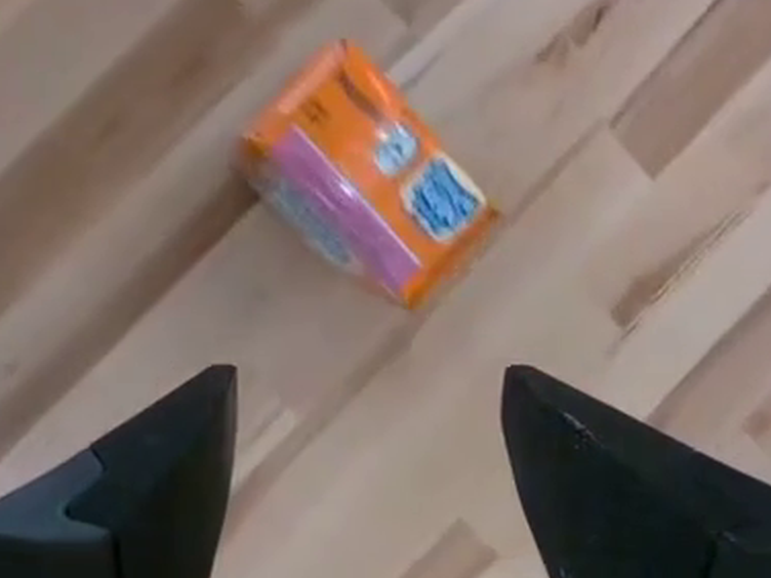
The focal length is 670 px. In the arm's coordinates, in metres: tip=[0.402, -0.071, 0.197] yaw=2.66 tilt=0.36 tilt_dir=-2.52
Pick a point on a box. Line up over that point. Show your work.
Box: pixel (363, 175)
Where the gripper would land: (269, 309)
Offset right in the image ≈ 0.016 m
Offset up in the image ≈ 0.047 m
Image right, in the arm's axes = (cos(yaw), sin(yaw)) = (cos(2.66), sin(2.66)) = (-0.886, 0.463)
Image up, in the arm's axes = (-sin(yaw), cos(yaw)) = (-0.463, -0.886)
Move = offset right × image right + offset up × image up = 0.016 × (-0.886, 0.463) + 0.047 × (-0.463, -0.886) = (-0.036, -0.034) m
Goal = tip + move = (0.402, -0.071) + (-0.036, -0.034) = (0.366, -0.105) m
Distance to move = √((-0.036)² + (-0.034)²) = 0.050 m
Lined up to begin with (within 0.02 m)? 0.050 ≥ 0.02, so no
